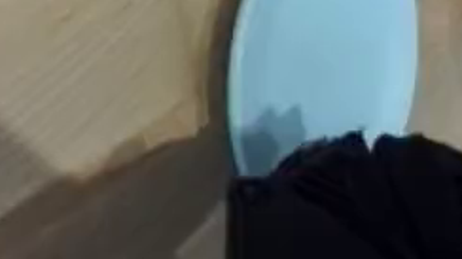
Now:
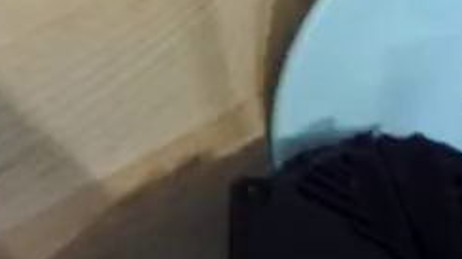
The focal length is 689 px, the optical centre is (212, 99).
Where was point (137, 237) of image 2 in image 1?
[80, 242]
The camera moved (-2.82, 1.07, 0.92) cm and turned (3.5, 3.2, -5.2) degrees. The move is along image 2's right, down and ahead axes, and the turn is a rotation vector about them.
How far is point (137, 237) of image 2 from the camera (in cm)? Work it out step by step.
Same point in image 1: (80, 242)
Lens distortion: small
Without the rotation = (80, 242) rotated by (-3.5, -3.2, 5.2) degrees = (23, 274)
Disparity in x = 23 − 137 = -114 px
Pixels from centre = 23 − 212 = -189 px
Depth = (focal length × move right − pixels from centre × move ahead) / disparity = (689 × (-2.82) − (-189) × 0.92) / (-114) = (-1942.98 − (-173.88)) / (-114) = -1769.1 / (-114) = 15.5 cm
